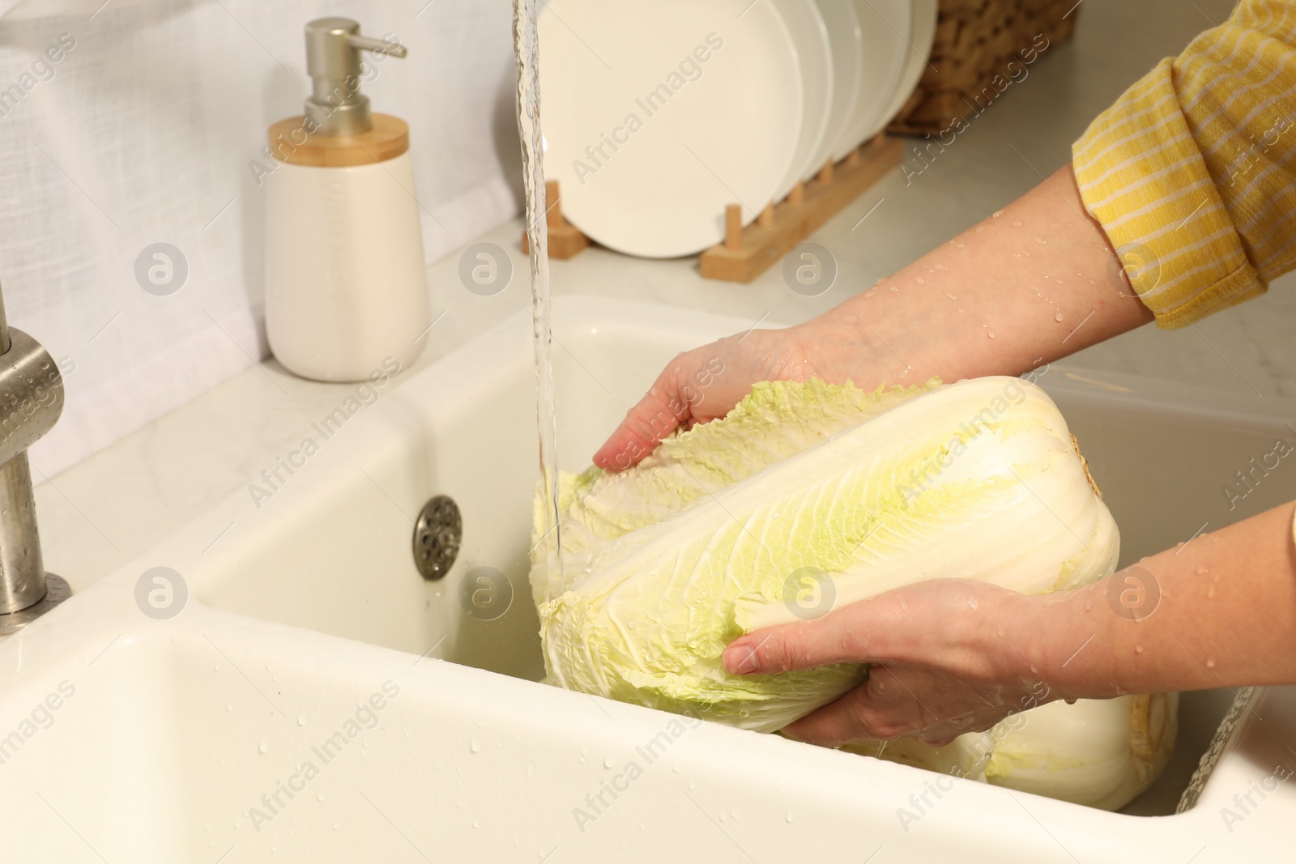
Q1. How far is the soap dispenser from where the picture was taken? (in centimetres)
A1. 84.6cm.

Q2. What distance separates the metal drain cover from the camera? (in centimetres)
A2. 79.3cm.

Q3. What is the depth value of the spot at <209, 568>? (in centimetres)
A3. 67.2cm.

